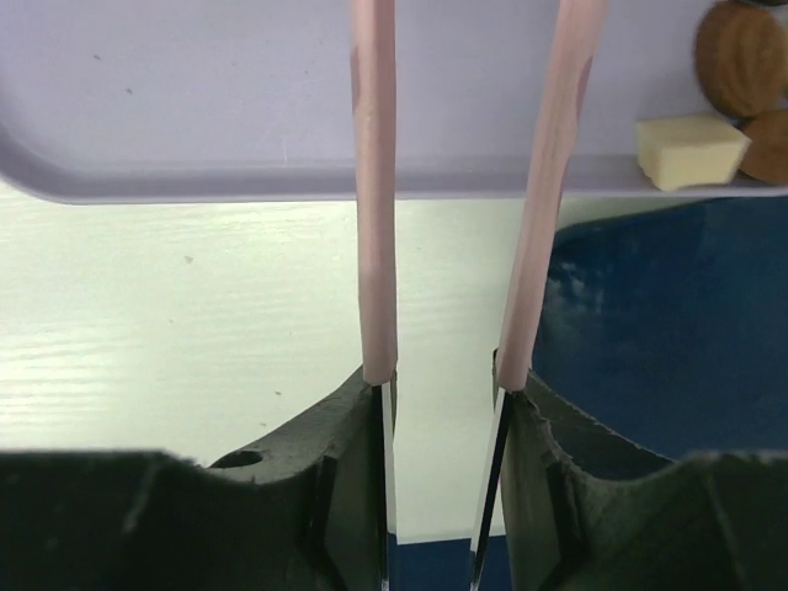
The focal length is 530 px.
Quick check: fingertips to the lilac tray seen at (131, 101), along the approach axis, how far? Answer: 80 mm
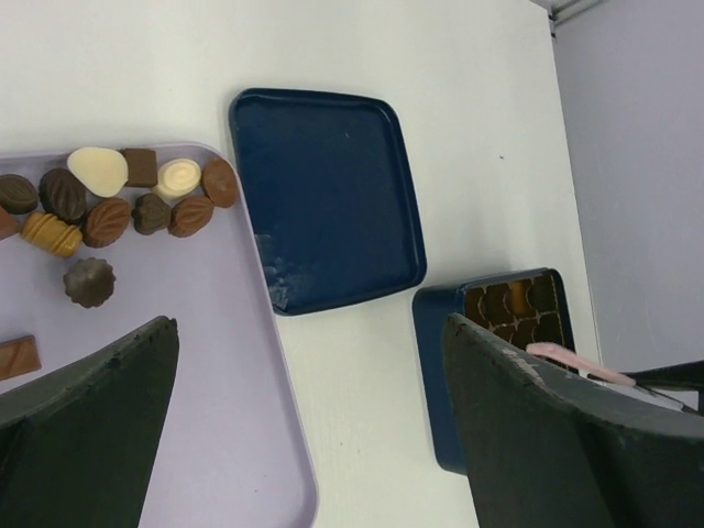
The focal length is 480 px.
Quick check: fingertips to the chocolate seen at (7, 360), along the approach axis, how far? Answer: 45 mm
